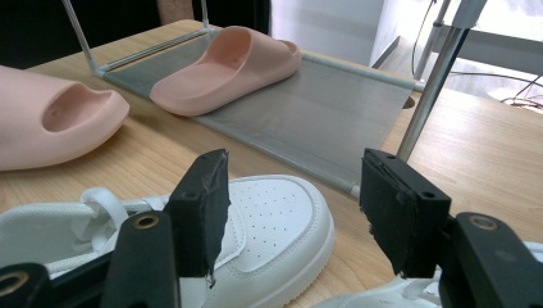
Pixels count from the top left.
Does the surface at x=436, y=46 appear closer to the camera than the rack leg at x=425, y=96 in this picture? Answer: no
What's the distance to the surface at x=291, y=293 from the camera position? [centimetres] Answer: about 18.8 cm
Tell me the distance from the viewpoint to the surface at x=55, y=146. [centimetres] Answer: about 27.6 cm
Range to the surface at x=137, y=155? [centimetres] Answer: about 31.6 cm
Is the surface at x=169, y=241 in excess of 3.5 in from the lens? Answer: no
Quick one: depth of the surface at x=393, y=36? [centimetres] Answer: about 202.3 cm
